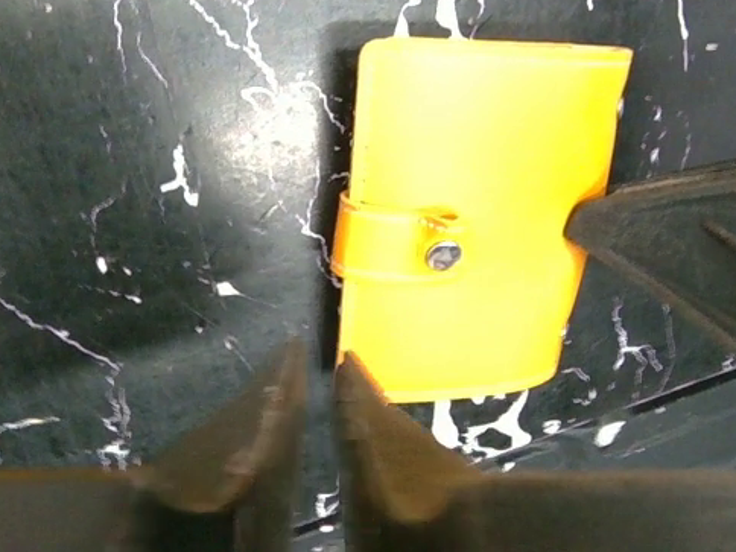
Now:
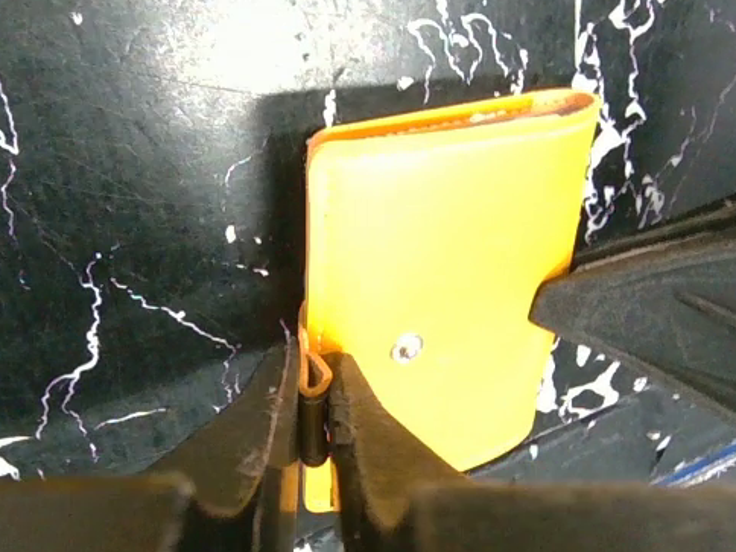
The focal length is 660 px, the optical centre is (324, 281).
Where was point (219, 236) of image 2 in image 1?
[92, 267]
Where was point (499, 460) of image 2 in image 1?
hidden
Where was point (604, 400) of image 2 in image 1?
[515, 440]
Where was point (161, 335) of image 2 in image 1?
[48, 351]
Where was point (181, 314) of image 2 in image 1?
[64, 333]
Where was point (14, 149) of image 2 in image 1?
out of view
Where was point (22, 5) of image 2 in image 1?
out of view
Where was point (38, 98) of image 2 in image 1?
out of view
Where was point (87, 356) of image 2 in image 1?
out of view
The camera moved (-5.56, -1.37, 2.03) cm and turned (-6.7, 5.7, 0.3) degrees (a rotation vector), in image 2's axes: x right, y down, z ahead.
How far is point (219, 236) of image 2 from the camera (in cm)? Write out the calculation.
Same point in image 1: (92, 267)
Lens distortion: small
With the camera's turn undone = (92, 267) rotated by (6.7, -5.7, -0.3) degrees = (12, 188)
Shift in x = 12 - 219 = -207 px
Pixels from centre = 12 - 324 = -312 px
Depth = (focal length × move right - pixels from centre × move ahead) / shift = (660 × (-5.56) - (-312) × 2.03) / (-207) = (-3669.6 - (-633.36)) / (-207) = -3036.24 / (-207) = 14.7 cm
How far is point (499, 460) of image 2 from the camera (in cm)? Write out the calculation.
Same point in image 1: hidden, so can't triangulate
Depth by eye ≈ 23.8 cm
